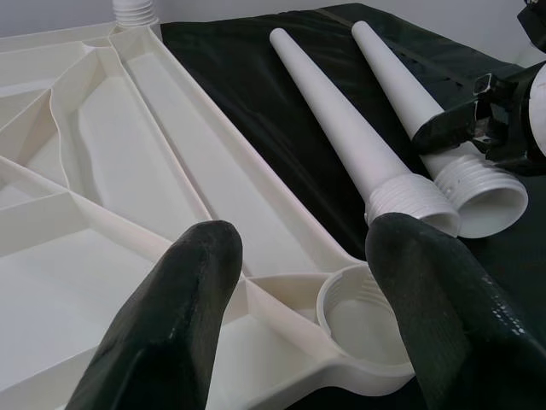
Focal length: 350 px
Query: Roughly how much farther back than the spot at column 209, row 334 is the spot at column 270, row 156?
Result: 20.6 cm
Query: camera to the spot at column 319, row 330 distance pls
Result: 13.8 cm
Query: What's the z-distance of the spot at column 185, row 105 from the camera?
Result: 31.8 cm
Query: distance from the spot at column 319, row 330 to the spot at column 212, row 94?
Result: 29.2 cm
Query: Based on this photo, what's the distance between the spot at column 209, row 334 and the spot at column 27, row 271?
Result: 17.8 cm
